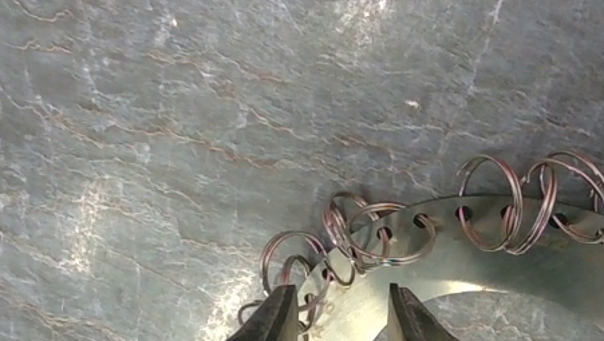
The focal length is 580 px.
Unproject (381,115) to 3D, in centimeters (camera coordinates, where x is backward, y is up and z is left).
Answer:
(-14.9, 1.4, -2.0)

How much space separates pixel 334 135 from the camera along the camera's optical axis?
15.6cm

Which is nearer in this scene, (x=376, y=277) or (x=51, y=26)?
(x=376, y=277)

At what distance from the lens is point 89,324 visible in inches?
8.81

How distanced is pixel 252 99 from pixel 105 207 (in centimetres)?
7.2

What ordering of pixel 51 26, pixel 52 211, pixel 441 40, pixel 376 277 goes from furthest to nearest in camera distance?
pixel 52 211 > pixel 51 26 > pixel 376 277 > pixel 441 40

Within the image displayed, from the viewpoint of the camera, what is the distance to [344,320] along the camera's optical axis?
0.555 feet

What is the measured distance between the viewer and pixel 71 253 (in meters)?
0.215

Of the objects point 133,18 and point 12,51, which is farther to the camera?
point 12,51

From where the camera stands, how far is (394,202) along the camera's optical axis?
0.507 feet

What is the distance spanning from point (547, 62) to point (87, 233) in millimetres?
159

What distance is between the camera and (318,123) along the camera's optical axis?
0.515 ft

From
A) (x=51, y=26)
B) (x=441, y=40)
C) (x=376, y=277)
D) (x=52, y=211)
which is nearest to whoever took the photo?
(x=441, y=40)

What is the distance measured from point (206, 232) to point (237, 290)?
22 mm

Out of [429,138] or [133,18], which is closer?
[429,138]

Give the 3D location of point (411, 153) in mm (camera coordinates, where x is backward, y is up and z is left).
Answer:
(-148, 4, -28)

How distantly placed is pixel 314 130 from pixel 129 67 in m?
0.060

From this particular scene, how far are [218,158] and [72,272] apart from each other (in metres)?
0.085

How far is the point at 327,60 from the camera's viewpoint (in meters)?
0.151

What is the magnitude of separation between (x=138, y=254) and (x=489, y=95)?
128mm

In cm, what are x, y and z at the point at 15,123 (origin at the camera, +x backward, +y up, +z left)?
(-20.5, 1.5, 9.6)

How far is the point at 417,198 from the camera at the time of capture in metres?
0.152

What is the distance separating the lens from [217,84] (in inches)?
6.56
